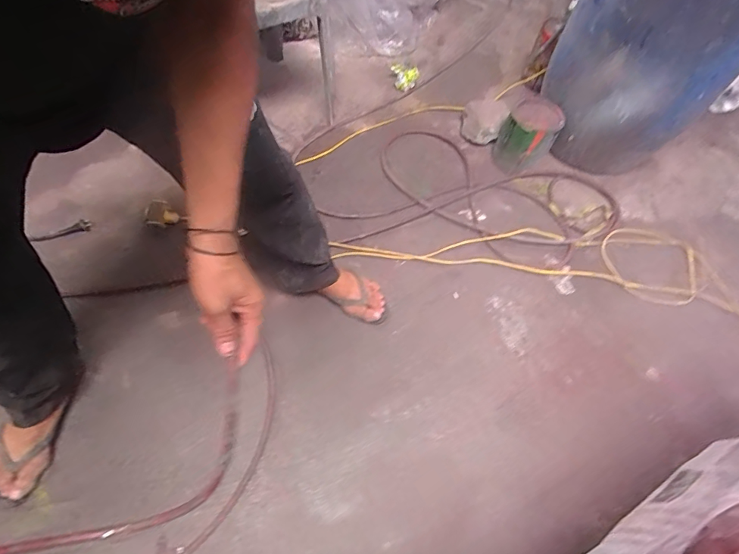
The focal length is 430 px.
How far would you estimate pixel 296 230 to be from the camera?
0.90m

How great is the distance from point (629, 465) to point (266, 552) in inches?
30.12

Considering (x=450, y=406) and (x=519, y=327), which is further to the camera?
(x=519, y=327)

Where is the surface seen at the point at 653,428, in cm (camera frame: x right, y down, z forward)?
(63.2, 33.9, 96.0)

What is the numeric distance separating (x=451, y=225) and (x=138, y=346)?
0.90 m

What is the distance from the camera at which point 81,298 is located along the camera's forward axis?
1.03 metres

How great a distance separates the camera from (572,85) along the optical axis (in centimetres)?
123.1

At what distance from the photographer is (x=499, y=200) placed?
4.470 feet

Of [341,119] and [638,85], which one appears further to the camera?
[341,119]

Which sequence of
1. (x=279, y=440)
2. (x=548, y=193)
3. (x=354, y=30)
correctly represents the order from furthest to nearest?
(x=354, y=30) > (x=548, y=193) > (x=279, y=440)

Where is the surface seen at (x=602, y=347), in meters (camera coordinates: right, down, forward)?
(0.597, 0.179, 1.103)

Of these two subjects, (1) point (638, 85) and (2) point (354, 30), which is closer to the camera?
(1) point (638, 85)

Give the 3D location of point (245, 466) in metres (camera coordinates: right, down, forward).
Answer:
(-0.260, 0.398, 0.904)

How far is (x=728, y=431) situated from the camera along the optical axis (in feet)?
3.06

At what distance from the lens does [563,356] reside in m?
1.10

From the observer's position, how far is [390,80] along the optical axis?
5.031 ft

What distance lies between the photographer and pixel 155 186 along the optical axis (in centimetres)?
120.3

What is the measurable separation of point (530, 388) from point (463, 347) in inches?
7.30

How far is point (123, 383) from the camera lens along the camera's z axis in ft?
3.20

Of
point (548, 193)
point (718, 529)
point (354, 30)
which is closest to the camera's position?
point (718, 529)

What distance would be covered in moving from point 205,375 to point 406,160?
0.89 m

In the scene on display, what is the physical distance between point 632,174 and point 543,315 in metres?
0.69

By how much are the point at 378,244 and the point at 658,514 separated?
0.84 m
